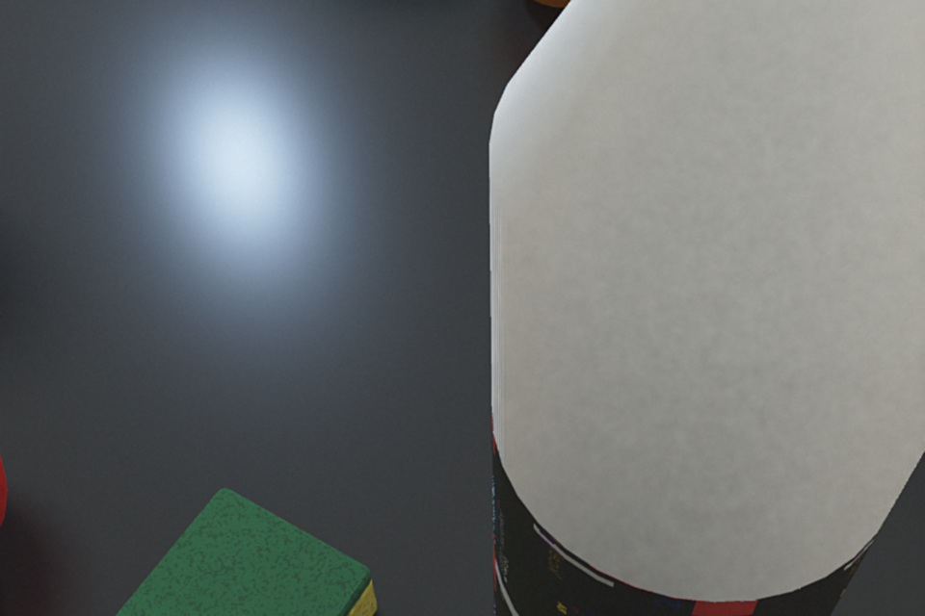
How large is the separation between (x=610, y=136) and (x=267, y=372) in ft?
1.009

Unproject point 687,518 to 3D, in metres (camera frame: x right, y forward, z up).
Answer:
(0.039, 0.190, -0.036)

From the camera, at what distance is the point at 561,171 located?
6.36 inches

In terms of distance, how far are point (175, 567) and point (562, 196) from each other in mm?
245

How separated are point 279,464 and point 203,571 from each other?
0.065m

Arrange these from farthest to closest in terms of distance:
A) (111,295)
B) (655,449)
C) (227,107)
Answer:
(227,107)
(111,295)
(655,449)

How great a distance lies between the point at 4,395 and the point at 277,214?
0.448 ft

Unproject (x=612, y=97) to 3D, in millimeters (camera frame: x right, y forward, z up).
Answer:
(21, 153, 29)

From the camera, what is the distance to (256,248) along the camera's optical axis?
48.2cm

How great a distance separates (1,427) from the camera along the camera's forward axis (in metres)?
0.428

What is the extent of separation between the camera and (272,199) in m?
0.500

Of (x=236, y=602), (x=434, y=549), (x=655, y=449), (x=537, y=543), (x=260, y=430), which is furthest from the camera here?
(x=260, y=430)

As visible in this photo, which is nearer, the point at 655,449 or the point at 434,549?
the point at 655,449

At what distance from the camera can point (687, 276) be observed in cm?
15.2

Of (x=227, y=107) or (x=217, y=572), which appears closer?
(x=217, y=572)

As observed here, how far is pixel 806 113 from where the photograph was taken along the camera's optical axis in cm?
13.9

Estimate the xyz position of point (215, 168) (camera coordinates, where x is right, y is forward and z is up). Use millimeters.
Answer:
(-114, 514, 64)

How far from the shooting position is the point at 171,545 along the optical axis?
15.55 inches

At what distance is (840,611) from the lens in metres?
0.373

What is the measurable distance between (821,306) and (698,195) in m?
0.023

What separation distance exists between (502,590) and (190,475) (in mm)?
172

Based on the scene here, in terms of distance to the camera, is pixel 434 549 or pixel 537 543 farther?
pixel 434 549

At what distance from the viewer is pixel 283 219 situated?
19.38 inches
